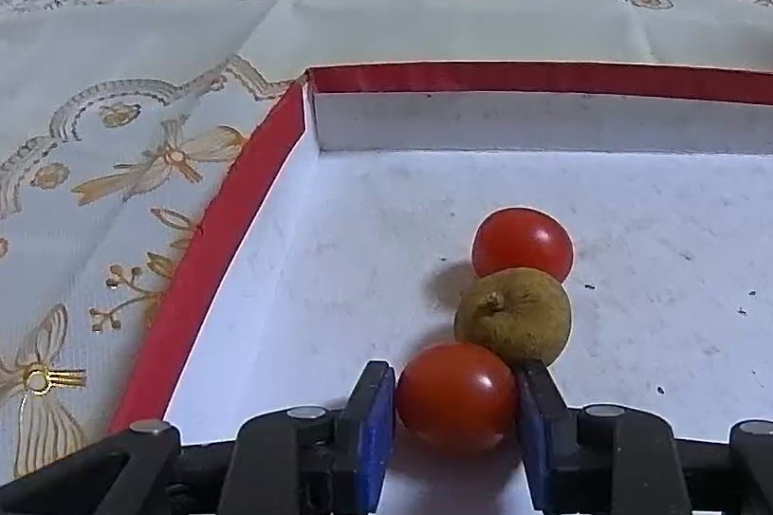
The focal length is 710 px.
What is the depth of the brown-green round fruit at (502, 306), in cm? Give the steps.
Real size ≈ 2.7 cm
Endpoints: (467, 289), (567, 338)
Size in pixels = √((567 - 467)² + (338 - 289)²) = 111 px
Depth = focal length · real size / size in pixels = 710 · 2.7 / 111 = 17.3 cm
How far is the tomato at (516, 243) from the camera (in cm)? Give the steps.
Real size ≈ 2.8 cm
Endpoints: (474, 240), (572, 247)
Size in pixels = √((572 - 474)² + (247 - 240)²) = 98 px
Depth = focal length · real size / size in pixels = 710 · 2.8 / 98 = 20.3 cm
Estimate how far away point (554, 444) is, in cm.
10.6
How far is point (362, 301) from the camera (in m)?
0.206
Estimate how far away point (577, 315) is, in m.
0.200
